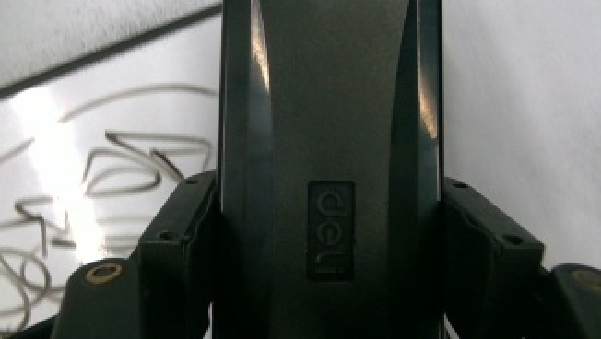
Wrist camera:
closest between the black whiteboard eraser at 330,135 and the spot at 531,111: The black whiteboard eraser at 330,135
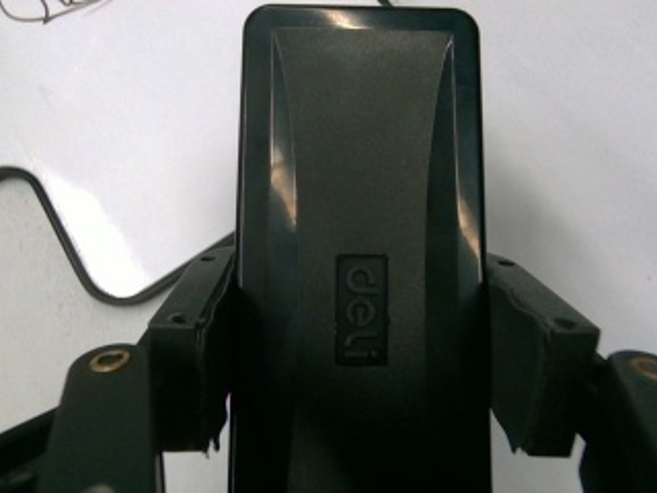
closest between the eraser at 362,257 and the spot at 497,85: The eraser at 362,257
